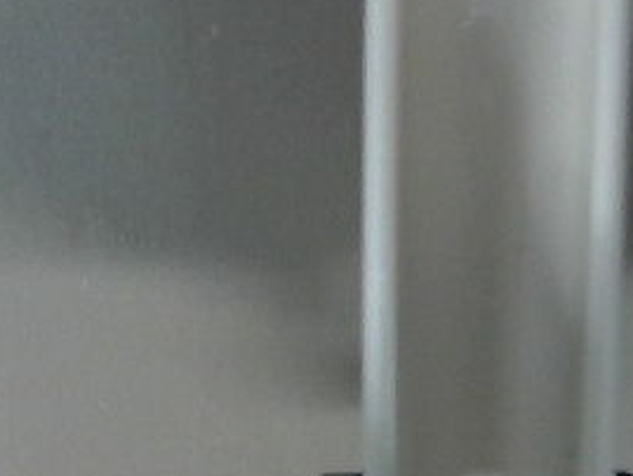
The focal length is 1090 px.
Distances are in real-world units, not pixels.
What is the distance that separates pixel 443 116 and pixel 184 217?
0.248ft

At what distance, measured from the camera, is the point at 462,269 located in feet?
0.544

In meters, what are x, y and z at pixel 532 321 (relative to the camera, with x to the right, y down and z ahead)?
(0.033, 0.013, 0.165)

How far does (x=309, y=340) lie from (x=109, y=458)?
0.055 m

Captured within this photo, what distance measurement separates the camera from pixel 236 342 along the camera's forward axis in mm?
228

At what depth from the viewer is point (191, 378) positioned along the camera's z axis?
23.3 centimetres

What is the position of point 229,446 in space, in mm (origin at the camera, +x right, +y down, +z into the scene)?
(-19, 45, 236)

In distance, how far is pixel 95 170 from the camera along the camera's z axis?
8.76 inches

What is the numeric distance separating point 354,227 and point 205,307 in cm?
3.6

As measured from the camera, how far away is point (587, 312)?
156 mm

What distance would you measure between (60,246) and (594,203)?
11.9cm

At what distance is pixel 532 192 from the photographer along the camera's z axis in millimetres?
163

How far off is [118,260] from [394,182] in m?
0.089

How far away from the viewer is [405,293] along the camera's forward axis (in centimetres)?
16.4

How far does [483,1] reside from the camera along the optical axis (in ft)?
0.529

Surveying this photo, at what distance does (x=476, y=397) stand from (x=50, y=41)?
11.0 cm

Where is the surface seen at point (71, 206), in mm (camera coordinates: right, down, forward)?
(-49, -6, 225)

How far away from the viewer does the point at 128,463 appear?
241 millimetres
